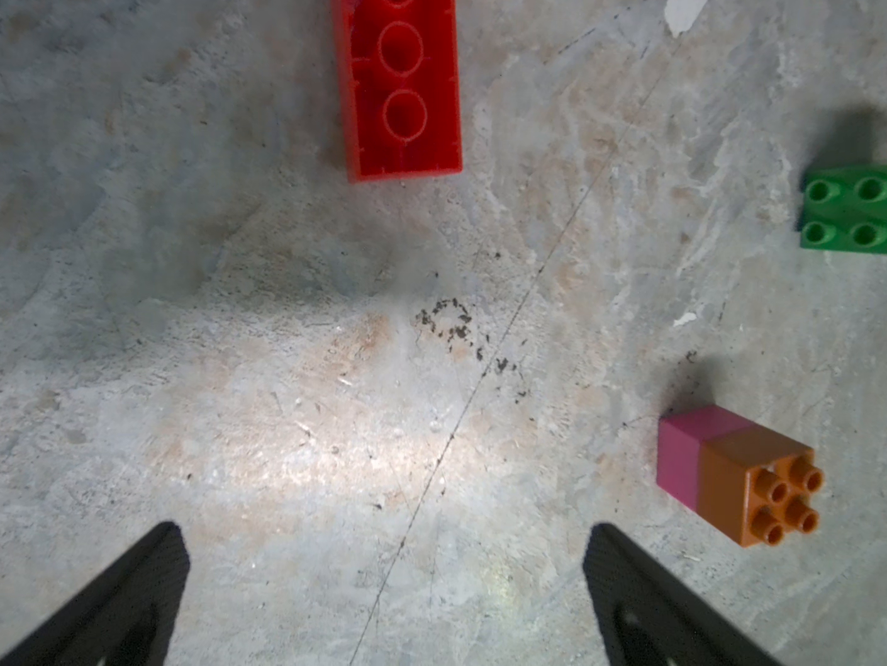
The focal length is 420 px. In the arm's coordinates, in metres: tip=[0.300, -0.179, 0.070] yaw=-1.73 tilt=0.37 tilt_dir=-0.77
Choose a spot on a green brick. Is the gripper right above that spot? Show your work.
Green brick: at (872, 208)
Where the gripper would land: (347, 412)
Offset right in the picture ≈ 0.202 m
Offset up in the picture ≈ 0.070 m
Picture right, in the arm's axes = (cos(yaw), sin(yaw)) = (cos(-1.73), sin(-1.73)) = (-0.159, -0.987)
Picture up, in the arm's axes = (-sin(yaw), cos(yaw)) = (0.987, -0.159)
Move = offset right × picture right + offset up × picture up = 0.202 × (-0.159, -0.987) + 0.070 × (0.987, -0.159) = (0.037, -0.211) m
Goal = tip + move = (0.300, -0.179) + (0.037, -0.211) = (0.337, -0.390) m
Distance to move = √(0.037² + (-0.211)²) = 0.214 m
Lined up (within 0.02 m)? 0.214 ≥ 0.02, so no
